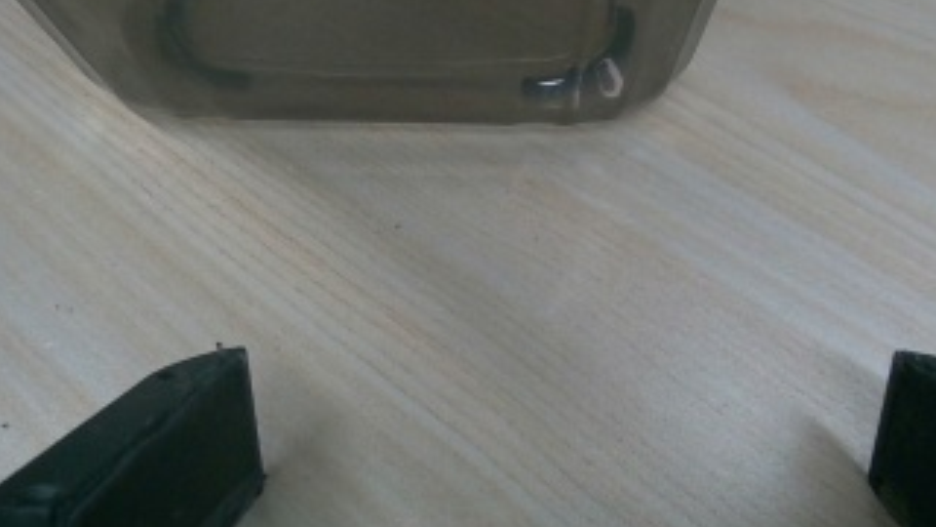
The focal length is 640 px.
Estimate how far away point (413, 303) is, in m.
0.113
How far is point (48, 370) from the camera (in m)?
0.107
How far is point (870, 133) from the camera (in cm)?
13.0
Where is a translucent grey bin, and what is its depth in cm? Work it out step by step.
Position in the image: (361, 48)
Edges: (68, 49), (691, 49)
Span in the image = 691 - 68 = 623 px
Real span ≈ 13.8 cm
Distance = focal length * real span / span in the image = 640 * 13.8 / 623 = 14.2 cm
